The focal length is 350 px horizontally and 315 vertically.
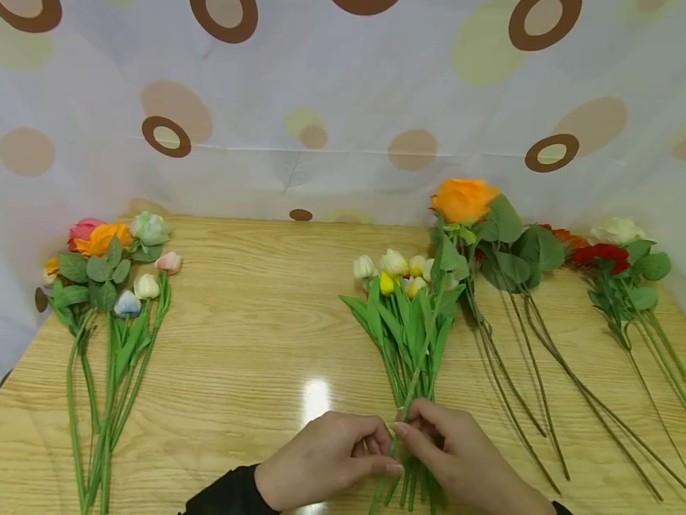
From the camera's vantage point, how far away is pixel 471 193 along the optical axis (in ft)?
1.240

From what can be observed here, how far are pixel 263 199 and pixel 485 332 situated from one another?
1.437 ft

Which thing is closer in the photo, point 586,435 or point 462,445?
point 462,445

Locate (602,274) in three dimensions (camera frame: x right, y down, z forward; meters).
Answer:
(0.411, 0.029, 0.560)

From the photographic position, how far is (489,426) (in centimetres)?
45.0

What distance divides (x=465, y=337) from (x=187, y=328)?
42.3cm

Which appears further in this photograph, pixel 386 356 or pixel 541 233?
pixel 541 233

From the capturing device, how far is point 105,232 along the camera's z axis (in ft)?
1.879

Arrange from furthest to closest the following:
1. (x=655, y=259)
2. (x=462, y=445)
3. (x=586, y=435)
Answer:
(x=655, y=259) > (x=586, y=435) > (x=462, y=445)

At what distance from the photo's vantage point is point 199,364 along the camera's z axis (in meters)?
0.505

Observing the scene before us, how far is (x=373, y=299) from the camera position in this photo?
0.518 metres

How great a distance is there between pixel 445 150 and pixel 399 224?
7.20 inches

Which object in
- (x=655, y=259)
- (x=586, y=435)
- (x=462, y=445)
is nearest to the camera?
(x=462, y=445)

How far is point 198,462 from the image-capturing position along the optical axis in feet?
1.391

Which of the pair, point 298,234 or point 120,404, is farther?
point 298,234

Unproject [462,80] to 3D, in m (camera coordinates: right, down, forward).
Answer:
(0.153, -0.251, 0.455)

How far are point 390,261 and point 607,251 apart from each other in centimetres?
35.5

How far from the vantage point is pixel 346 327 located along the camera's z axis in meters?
0.548

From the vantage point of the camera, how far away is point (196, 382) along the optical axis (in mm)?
486

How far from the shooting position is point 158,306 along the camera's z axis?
1.822 ft

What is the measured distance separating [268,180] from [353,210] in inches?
6.38

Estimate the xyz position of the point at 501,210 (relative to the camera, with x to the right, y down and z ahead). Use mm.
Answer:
(262, -86, 585)

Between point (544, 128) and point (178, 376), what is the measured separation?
0.649m
